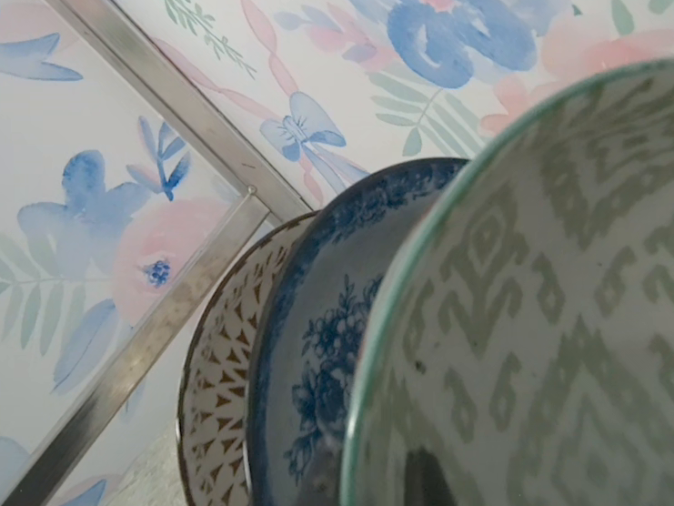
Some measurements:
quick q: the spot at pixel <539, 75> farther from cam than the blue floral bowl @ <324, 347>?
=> yes
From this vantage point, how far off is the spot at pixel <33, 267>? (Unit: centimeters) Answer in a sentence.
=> The spot at pixel <33, 267> has a depth from the camera of 61.0 centimeters.
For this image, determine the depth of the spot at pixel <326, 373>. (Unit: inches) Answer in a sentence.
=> The depth of the spot at pixel <326, 373> is 6.6 inches.
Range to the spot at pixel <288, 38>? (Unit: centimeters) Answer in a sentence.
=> The depth of the spot at pixel <288, 38> is 45.0 centimeters.
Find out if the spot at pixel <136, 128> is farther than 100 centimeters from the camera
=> no
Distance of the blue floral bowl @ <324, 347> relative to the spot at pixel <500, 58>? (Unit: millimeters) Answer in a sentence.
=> The straight-line distance between the spot at pixel <500, 58> and the blue floral bowl @ <324, 347> is 221 millimeters.
